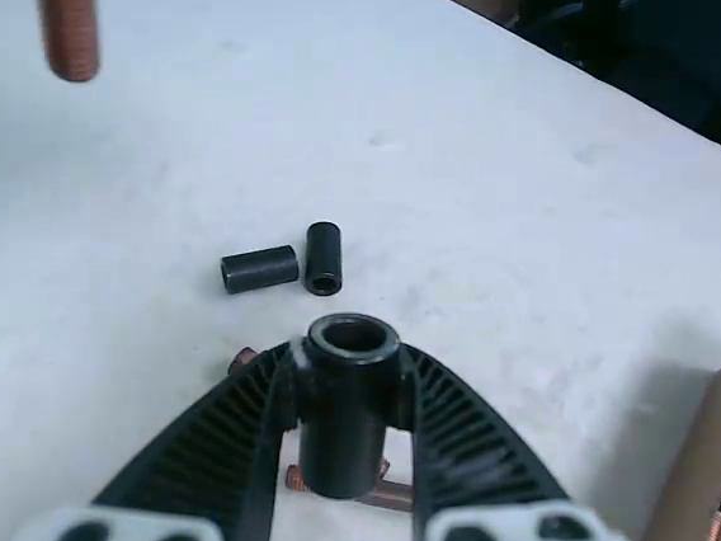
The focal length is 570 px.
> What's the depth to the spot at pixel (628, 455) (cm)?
24.6cm or so.
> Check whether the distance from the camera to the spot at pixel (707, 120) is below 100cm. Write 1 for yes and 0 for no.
1
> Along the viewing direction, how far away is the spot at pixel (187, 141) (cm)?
The spot at pixel (187, 141) sits about 33.7cm away.
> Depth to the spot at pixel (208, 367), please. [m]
The depth is 0.247m.
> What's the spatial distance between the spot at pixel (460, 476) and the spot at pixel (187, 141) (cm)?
Roughly 29.6cm in a straight line.
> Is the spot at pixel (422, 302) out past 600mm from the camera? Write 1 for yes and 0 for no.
0
